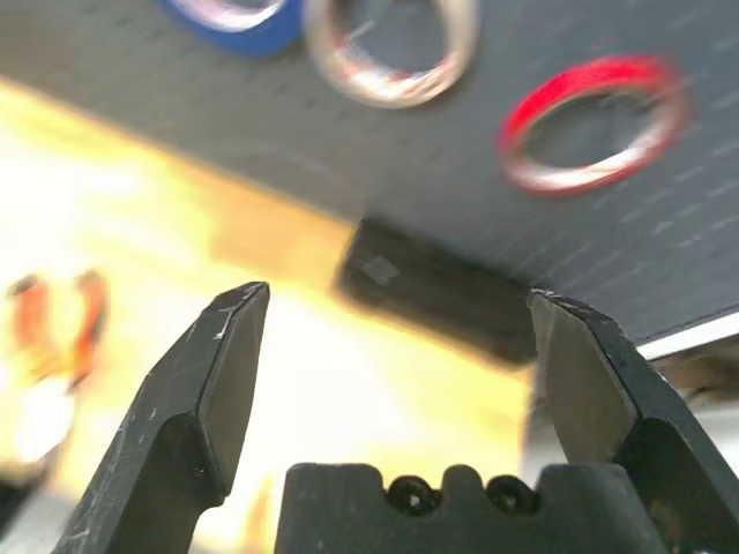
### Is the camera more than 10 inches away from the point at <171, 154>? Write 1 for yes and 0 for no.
1

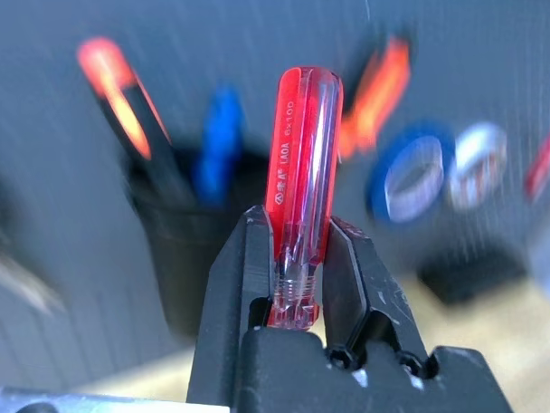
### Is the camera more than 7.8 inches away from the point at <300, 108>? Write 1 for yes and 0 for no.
0

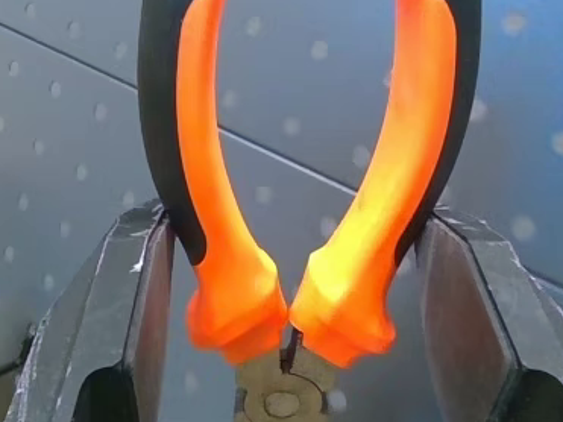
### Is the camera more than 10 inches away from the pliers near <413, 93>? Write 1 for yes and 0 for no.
0

